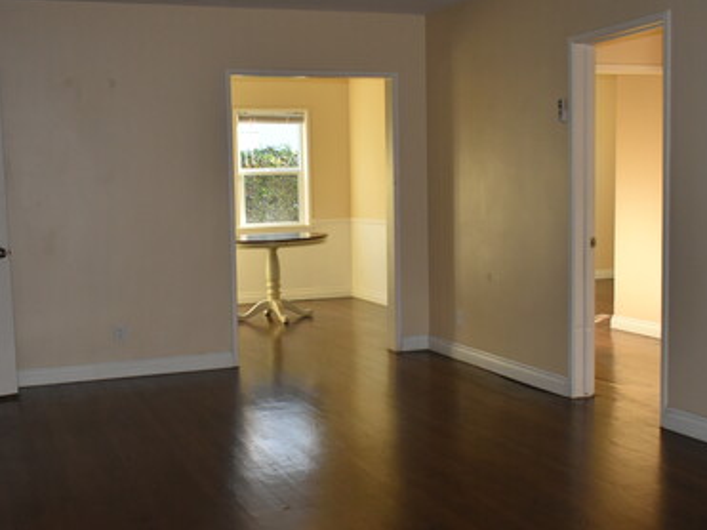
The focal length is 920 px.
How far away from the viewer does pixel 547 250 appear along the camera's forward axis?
5.77m

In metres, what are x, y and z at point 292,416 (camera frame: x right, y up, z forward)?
(-0.35, -0.88, 5.29)

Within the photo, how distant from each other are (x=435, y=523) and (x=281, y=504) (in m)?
0.66

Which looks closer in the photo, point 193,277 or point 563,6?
point 563,6

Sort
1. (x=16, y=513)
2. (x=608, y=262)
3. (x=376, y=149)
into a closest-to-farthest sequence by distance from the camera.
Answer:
(x=16, y=513)
(x=376, y=149)
(x=608, y=262)

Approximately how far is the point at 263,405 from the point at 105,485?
1571mm

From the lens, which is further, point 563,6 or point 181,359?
point 181,359

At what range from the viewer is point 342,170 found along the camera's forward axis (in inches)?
414

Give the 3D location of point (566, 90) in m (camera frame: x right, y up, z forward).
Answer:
(1.26, 1.03, 5.49)

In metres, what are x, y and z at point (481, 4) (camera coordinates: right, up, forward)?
(0.87, 1.78, 6.35)

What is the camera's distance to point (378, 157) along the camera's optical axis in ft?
32.4

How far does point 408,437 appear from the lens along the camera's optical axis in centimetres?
482

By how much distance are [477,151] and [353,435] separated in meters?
2.53

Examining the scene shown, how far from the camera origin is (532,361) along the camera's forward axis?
599 centimetres

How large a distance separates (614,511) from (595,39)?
2809 mm

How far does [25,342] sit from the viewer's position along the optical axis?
622 cm

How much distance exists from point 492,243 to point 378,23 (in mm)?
1962

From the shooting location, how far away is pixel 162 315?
259 inches

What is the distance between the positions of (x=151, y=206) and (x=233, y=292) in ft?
2.83

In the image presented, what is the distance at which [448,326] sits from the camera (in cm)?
706

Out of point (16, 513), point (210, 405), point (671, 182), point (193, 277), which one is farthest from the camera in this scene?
point (193, 277)

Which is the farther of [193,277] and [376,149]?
[376,149]

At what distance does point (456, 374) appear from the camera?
21.0 feet
